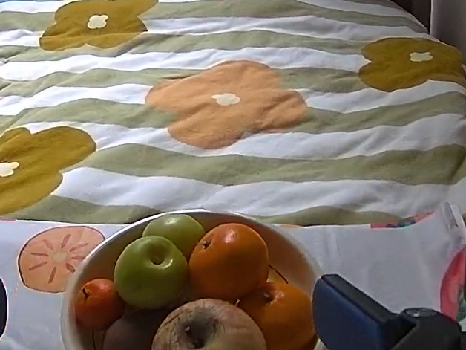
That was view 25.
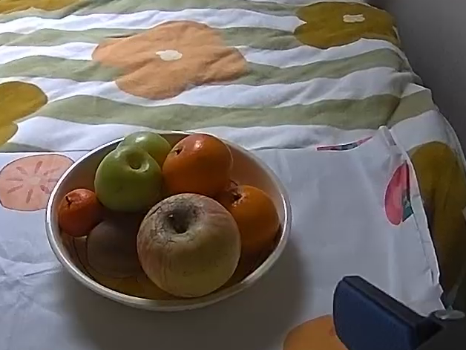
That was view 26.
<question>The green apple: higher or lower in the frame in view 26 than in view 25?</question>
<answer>Higher.</answer>
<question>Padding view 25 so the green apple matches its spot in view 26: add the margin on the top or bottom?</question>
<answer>Bottom.</answer>
